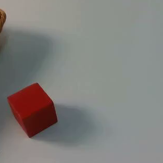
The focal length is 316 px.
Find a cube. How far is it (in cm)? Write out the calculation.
Location: (31, 109)
Opposite edges: (22, 89), (45, 129)
Apparent size = √((45 - 22)² + (129 - 89)²) = 46 px
True size ≈ 6.8 cm
Depth = focal length × true size / apparent size = 316 × 6.8 / 46 = 46.7 cm
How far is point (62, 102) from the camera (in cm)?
51.0
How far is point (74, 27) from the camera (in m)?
0.635
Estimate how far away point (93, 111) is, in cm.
49.4
